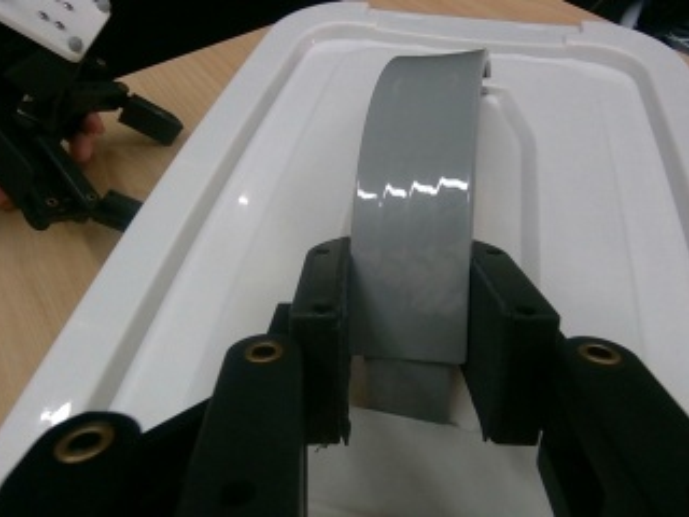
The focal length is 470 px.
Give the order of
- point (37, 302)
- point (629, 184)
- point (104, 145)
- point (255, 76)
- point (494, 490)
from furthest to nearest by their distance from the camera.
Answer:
point (104, 145), point (37, 302), point (255, 76), point (629, 184), point (494, 490)

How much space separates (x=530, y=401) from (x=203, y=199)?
10.2cm

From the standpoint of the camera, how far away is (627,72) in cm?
17.9

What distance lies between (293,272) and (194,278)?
0.081 ft

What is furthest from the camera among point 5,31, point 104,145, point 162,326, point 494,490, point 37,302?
point 104,145

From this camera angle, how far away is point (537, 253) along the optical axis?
0.379 ft

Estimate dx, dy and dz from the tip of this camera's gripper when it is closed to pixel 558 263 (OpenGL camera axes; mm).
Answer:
(40, 5, 0)

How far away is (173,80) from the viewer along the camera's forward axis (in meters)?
0.415

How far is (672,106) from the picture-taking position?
15.8 cm

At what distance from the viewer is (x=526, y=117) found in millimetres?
166

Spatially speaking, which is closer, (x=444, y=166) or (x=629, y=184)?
(x=444, y=166)

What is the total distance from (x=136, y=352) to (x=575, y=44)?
0.636 ft

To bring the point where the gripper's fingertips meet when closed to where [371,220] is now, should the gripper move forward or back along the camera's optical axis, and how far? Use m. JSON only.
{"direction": "back", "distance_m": 0.026}

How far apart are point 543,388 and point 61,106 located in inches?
12.02

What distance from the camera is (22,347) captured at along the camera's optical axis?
0.260 m

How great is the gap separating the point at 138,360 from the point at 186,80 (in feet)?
1.224

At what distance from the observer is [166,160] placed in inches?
13.81

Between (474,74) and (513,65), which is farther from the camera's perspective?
(513,65)

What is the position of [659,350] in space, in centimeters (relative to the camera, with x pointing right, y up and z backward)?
(6.4, -1.9, -9.3)

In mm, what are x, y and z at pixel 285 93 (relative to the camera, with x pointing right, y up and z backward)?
(-23, 65, -184)

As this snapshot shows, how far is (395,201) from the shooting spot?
8.6 centimetres

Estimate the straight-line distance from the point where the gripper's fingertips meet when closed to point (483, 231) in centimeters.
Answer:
3.1

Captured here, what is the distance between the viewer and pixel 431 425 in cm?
9.1

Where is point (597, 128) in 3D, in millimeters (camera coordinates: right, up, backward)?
(89, 46, -161)

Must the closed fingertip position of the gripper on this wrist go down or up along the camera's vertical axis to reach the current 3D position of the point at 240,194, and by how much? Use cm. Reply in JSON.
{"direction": "up", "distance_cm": 2.6}

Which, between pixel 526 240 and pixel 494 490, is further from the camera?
pixel 526 240

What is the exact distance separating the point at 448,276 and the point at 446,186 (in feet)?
0.054
